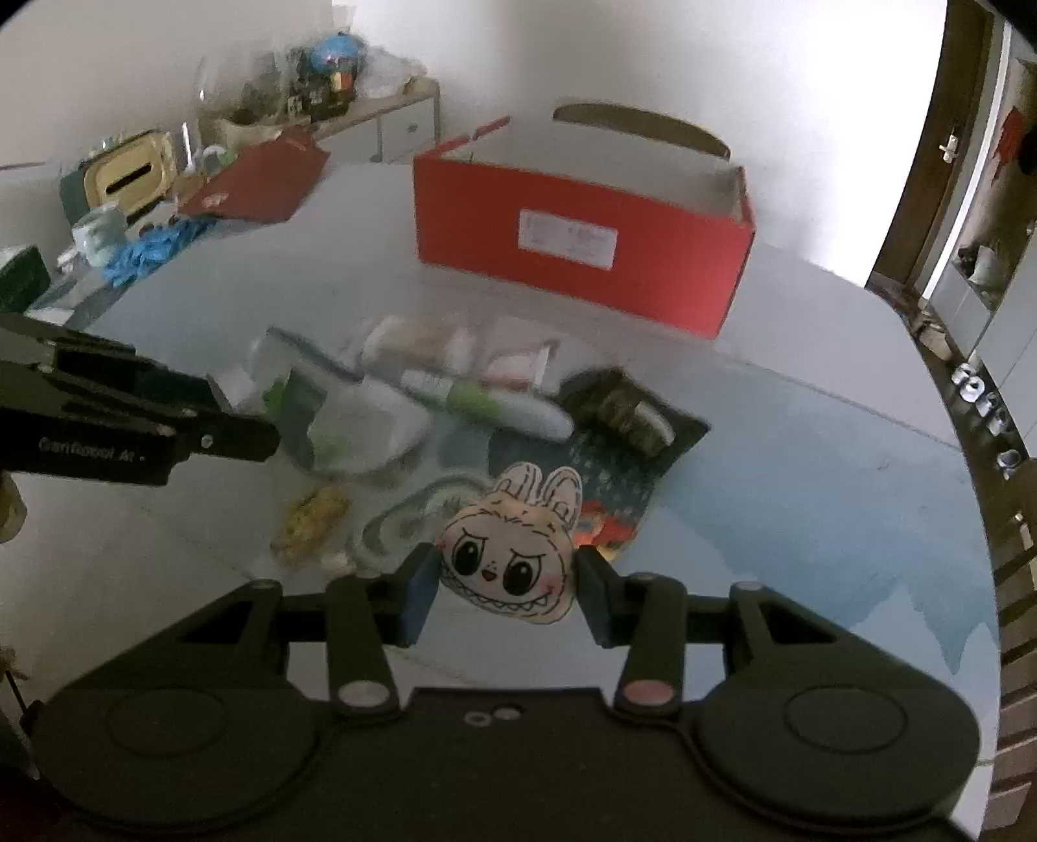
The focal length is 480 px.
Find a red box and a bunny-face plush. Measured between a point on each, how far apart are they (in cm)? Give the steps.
Red box: at (632, 223), depth ≈ 32.4 cm
Bunny-face plush: at (505, 548), depth ≈ 14.0 cm
Offset in the image plane ≈ 21.5 cm
Depth offset = 32.4 - 14.0 = 18.4 cm
Straight-line distance = √(offset in the image plane² + depth offset²) = √(21.5² + 18.4²) = 28.3 cm
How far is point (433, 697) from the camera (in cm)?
5.7
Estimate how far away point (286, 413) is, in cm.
26.2
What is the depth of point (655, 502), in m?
0.267
